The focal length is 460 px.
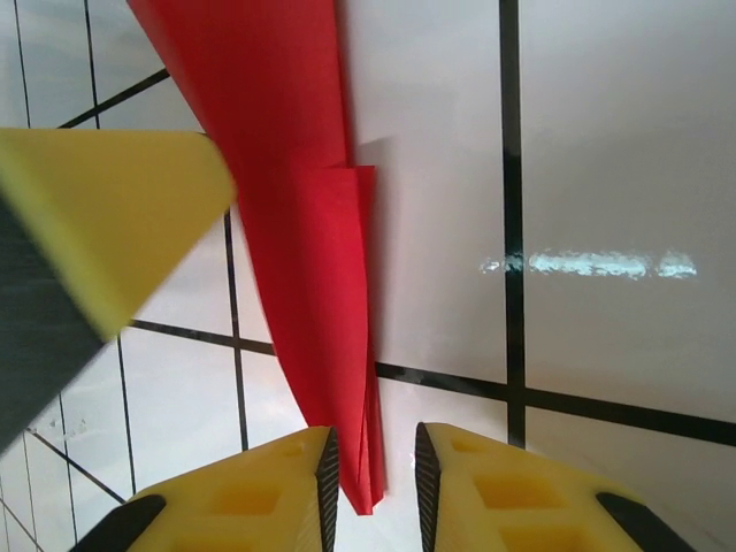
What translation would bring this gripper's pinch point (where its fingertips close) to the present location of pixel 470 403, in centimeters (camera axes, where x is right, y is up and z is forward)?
(2.2, 0.6, 1.1)

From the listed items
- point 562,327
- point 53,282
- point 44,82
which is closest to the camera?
point 53,282

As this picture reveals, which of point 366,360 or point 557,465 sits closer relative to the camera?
point 557,465

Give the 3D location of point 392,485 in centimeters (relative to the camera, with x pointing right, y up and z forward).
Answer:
(0.7, -5.5, 12.1)

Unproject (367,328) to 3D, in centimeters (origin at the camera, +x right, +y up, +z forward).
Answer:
(0.0, -1.2, 11.7)

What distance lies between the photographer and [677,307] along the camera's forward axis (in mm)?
77

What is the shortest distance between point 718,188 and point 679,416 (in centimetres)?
3.9

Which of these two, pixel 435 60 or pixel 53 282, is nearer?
pixel 53 282

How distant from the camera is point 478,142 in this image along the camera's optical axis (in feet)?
0.314

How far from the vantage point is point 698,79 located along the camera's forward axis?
0.235 feet

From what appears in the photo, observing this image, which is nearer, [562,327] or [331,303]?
[562,327]

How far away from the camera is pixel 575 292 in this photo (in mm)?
87

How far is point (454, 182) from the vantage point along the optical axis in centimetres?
10.0

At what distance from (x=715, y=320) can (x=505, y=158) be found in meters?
0.047

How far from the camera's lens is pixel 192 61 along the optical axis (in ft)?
0.411

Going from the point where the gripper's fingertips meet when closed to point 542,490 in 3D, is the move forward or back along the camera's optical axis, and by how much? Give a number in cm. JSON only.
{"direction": "back", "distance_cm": 2.4}

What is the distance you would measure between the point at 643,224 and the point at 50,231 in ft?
0.315

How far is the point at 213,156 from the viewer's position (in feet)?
0.306

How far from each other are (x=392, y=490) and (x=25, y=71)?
31.4 centimetres

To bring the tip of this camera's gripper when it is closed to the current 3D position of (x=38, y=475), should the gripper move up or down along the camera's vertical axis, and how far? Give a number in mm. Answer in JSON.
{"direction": "down", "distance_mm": 114}

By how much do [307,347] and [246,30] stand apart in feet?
0.283

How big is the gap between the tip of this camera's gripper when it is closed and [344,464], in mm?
38

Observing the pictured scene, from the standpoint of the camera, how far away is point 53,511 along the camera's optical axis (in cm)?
32.7

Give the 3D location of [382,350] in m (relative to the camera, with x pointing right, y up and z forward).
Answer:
(0.004, -0.018, 0.118)

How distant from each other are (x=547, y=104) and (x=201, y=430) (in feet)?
0.549

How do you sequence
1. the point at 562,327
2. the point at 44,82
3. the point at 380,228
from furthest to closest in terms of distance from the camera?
the point at 44,82 > the point at 380,228 > the point at 562,327

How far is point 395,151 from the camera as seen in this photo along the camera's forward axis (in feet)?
0.359
